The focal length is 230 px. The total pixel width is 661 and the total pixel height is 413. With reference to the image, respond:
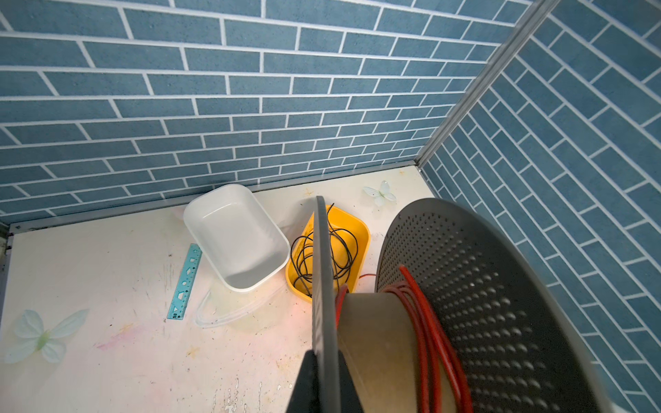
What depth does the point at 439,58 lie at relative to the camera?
56.5cm

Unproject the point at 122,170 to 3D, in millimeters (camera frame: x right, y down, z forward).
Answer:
(-430, -112, 501)

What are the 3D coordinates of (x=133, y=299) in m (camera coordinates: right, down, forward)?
(-0.389, 0.141, 0.479)

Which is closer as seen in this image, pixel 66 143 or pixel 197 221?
pixel 66 143

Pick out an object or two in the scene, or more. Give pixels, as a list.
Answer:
- cable (427, 322)

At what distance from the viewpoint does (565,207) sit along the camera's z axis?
57.6cm

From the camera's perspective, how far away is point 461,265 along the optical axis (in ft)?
0.322

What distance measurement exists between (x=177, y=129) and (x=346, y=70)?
0.372m

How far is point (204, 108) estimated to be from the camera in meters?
0.454

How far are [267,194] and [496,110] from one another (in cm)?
70.3

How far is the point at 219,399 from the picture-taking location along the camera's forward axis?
439mm

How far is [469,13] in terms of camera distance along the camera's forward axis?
0.496 m

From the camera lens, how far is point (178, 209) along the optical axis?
0.588 m

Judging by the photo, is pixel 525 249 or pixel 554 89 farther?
pixel 525 249

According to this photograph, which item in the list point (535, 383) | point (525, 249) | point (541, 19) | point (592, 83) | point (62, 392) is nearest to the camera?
point (535, 383)

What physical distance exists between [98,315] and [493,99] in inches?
42.74

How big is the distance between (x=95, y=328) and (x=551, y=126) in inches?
42.82

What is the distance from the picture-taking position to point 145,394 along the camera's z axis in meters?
0.417
